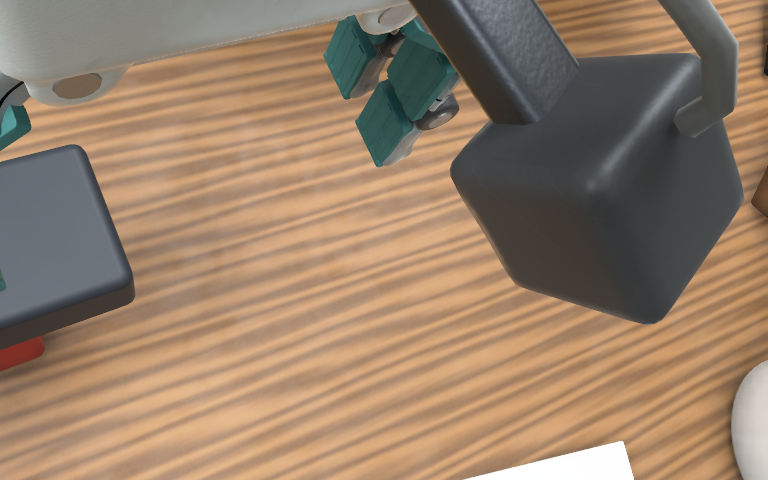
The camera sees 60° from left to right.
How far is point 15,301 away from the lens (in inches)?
14.93

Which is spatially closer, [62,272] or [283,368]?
[62,272]

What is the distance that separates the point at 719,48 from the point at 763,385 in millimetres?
741

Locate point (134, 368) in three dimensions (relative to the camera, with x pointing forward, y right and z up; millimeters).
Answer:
(546, -203, -105)

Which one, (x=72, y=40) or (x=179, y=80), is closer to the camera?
(x=72, y=40)

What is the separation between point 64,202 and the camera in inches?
15.93

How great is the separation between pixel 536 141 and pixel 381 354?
551 mm

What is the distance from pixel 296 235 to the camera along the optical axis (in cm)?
62.5

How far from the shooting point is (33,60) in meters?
0.098

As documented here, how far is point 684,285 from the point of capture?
0.078m

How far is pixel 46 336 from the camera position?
0.533 m

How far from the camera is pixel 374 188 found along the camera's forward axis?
666mm

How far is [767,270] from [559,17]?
391mm

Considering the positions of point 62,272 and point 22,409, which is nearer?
point 62,272

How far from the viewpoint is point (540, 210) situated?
0.074m

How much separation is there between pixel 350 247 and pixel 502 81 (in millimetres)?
561

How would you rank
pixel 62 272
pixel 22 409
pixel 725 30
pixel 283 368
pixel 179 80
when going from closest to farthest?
pixel 725 30 < pixel 62 272 < pixel 22 409 < pixel 283 368 < pixel 179 80

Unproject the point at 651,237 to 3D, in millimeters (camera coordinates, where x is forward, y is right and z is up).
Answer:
(72, 29, 0)

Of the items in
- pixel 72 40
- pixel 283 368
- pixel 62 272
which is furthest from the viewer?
pixel 283 368

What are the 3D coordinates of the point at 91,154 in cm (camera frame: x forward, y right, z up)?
(59.0, -25.8, 7.5)

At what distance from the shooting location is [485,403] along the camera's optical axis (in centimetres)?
62.9

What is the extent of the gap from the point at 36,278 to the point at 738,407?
2.199 ft

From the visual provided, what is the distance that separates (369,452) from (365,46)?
44.0 cm
